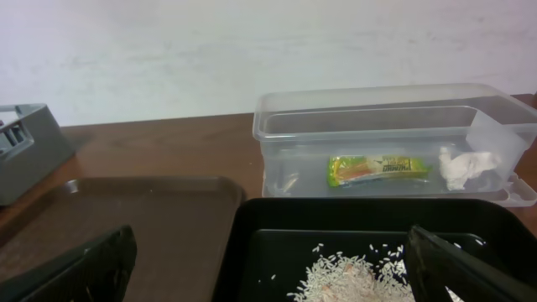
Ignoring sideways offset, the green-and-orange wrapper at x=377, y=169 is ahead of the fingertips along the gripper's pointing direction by 232 mm.
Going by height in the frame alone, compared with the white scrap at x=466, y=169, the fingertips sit lower.
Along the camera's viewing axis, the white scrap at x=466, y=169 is 333 mm out.
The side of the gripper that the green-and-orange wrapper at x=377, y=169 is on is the right.
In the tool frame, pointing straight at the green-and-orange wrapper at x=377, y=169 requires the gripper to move down.
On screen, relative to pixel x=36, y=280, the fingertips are higher.
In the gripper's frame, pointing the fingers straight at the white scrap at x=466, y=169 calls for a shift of 245 mm to the right and 89 mm down.
